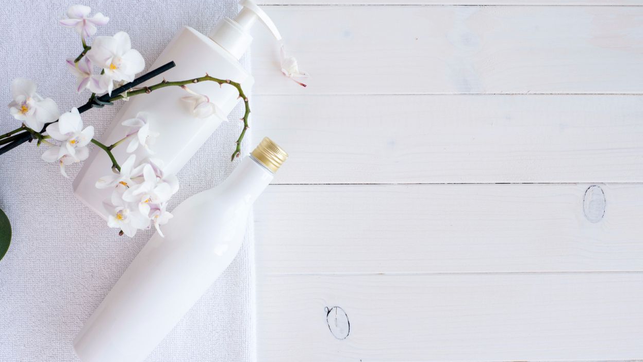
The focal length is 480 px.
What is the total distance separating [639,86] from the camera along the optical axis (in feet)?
1.74

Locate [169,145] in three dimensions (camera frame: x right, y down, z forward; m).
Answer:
(-0.13, -0.03, 0.40)

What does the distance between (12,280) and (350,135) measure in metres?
0.35

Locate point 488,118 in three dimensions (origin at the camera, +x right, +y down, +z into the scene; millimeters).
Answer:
(181, -67, 521)

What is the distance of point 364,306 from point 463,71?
0.27m

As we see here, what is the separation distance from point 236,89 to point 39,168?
0.20 meters

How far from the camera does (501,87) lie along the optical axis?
52cm

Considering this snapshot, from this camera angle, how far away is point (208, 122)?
0.41 meters

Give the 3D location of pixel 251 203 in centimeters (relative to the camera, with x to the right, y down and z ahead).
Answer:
(-6, 2, 41)

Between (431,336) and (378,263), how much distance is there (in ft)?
0.32

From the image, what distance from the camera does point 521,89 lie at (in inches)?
20.6

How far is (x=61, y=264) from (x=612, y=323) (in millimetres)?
574

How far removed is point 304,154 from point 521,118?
9.5 inches

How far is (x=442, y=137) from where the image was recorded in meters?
0.52

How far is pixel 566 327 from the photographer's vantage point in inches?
20.6

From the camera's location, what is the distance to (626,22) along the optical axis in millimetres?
530

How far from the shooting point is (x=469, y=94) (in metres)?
0.52

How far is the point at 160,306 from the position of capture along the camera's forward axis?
40 cm

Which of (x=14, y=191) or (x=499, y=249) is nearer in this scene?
(x=14, y=191)

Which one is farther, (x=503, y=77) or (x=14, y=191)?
(x=503, y=77)
